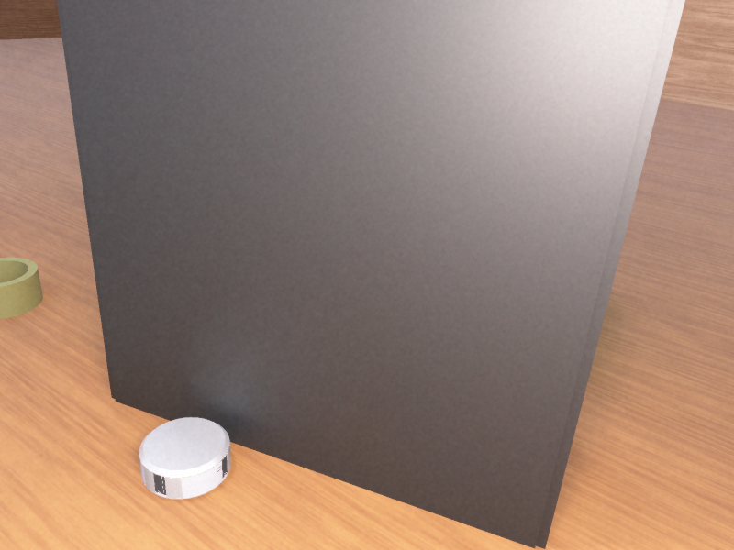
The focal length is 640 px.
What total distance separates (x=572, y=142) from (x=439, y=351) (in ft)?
0.66

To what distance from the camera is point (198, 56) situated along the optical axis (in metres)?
0.51

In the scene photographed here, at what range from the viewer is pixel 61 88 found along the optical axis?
7.599 feet

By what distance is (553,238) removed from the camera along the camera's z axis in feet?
1.50

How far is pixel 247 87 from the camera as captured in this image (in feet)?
1.66

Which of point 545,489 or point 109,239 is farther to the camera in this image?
point 109,239

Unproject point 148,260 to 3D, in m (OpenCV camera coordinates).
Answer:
(-0.213, -0.014, 0.620)

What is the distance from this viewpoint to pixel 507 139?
443mm

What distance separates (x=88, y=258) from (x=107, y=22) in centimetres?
60.6

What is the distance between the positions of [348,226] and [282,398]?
0.660 ft

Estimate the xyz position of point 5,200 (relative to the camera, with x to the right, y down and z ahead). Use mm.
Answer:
(-721, -149, 1271)

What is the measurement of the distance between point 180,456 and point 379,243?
284 mm

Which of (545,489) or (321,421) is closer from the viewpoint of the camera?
(545,489)

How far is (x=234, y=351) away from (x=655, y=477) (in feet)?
1.49

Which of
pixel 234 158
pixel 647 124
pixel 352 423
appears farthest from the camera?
pixel 352 423

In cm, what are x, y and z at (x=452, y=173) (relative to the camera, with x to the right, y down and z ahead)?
(6.3, -7.4, 46.8)

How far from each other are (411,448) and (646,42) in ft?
1.25

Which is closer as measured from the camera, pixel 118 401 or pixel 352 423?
pixel 352 423

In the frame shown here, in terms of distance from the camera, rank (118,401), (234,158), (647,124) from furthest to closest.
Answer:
1. (118,401)
2. (234,158)
3. (647,124)

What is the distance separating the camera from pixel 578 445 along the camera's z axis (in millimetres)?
703

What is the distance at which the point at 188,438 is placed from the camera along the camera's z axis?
624mm

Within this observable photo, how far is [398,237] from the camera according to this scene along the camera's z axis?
50.5 centimetres

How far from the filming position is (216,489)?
0.61 metres
